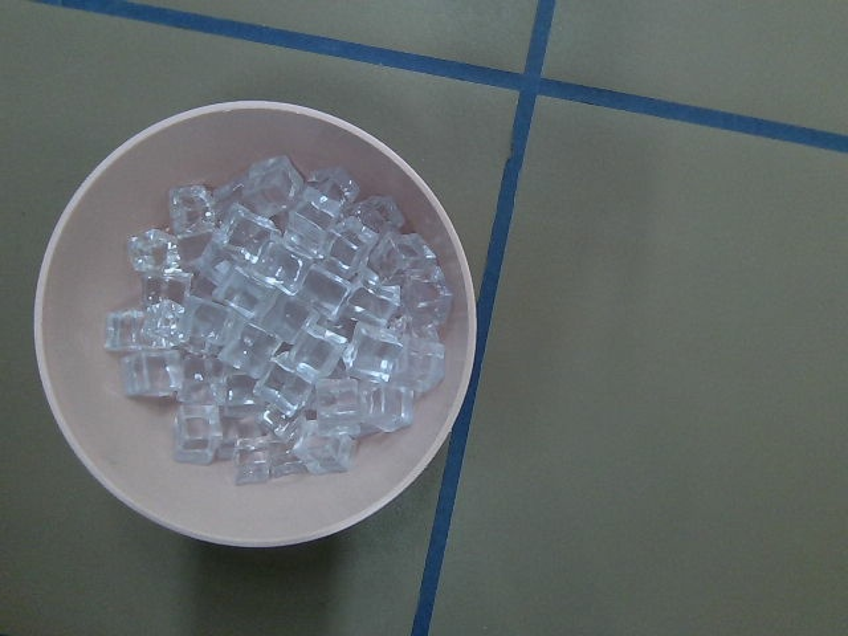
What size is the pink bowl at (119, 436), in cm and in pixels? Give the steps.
Physical size ≈ 20.0 cm
Opposite edges: (255, 102), (255, 545)
Size in the image = 545 − 102 = 443 px
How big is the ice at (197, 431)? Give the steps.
Physical size ≈ 3.1 cm
Opposite edges: (196, 463), (199, 405)
Size in the image = √((199 − 196)² + (463 − 405)²) = 58 px
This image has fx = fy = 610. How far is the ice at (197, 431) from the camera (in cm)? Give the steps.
Depth = focal length × physical size ÷ size in the image = 610 × 3.1 ÷ 58 = 32.6 cm
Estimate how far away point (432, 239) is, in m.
0.303
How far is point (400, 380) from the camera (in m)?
0.316
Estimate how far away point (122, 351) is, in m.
0.319
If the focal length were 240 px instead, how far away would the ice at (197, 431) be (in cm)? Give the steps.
Depth = focal length × physical size ÷ size in the image = 240 × 3.1 ÷ 58 = 12.8 cm
